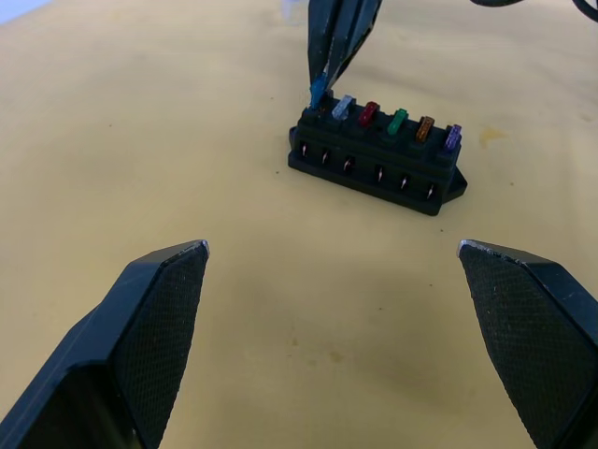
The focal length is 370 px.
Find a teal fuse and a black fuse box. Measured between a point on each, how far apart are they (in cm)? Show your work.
Teal fuse: pixel (402, 114), depth: about 20.5 cm
Black fuse box: pixel (404, 168), depth: about 20.5 cm
Offset in the image plane: about 3.0 cm
Depth offset = 20.5 - 20.5 = 0.0 cm
Straight-line distance = sqrt(offset in the image plane^2 + depth offset^2) = sqrt(3.0^2 + 0.0^2) = 3.0 cm
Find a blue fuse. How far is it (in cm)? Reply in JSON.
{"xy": [341, 109], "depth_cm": 21.0}
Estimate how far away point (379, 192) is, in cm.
21.6
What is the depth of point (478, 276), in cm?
9.5
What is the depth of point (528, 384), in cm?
7.3
